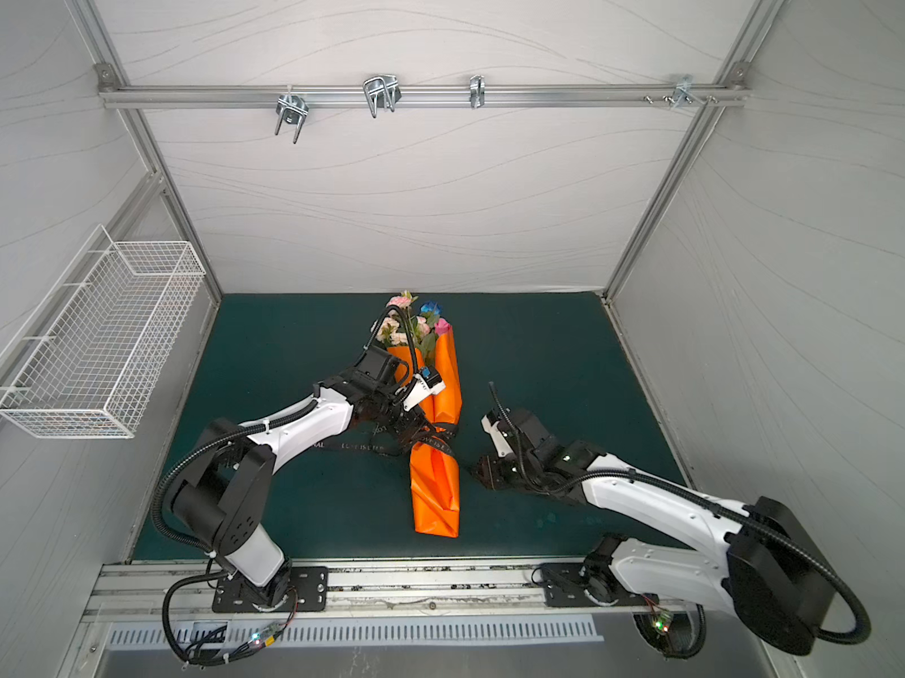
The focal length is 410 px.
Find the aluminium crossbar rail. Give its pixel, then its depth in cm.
(108, 96), 78.7 cm
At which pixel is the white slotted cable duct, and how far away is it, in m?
(560, 626), 0.723 m
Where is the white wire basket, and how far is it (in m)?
(90, 360), 0.696 m
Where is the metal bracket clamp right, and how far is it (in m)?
(684, 91), 0.782 m
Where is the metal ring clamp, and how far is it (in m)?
(477, 94), 0.800 m
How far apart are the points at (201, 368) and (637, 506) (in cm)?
99.1
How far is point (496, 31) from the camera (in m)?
0.76
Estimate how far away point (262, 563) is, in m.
0.61
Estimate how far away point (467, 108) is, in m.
0.81
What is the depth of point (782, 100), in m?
0.73
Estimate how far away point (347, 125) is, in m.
0.88
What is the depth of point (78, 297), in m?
0.69
